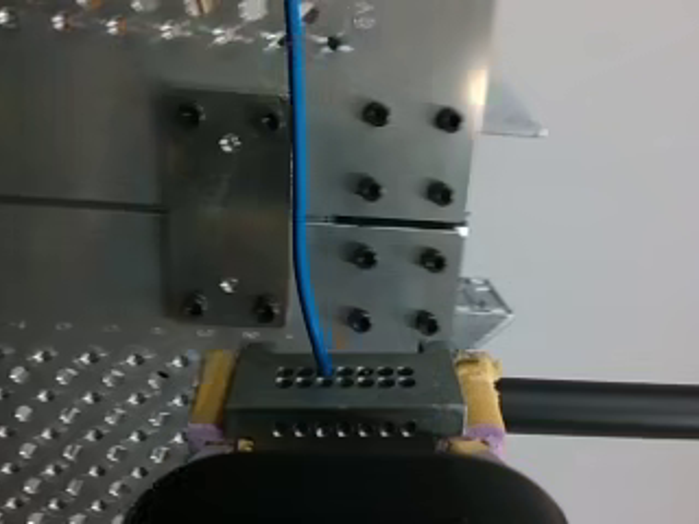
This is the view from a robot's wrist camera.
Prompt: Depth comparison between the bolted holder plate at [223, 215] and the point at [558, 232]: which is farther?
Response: point at [558, 232]

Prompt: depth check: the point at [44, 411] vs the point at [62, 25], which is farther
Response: point at [44, 411]

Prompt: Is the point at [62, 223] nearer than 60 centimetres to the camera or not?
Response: Yes

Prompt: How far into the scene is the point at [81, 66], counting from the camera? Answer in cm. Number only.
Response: 25.3

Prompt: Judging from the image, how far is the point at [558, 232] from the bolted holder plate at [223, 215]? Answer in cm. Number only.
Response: 17.0

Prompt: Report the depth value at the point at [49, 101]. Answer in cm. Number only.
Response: 25.5

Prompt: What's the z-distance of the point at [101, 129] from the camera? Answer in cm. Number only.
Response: 26.0

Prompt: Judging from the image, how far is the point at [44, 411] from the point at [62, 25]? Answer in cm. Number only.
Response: 16.6

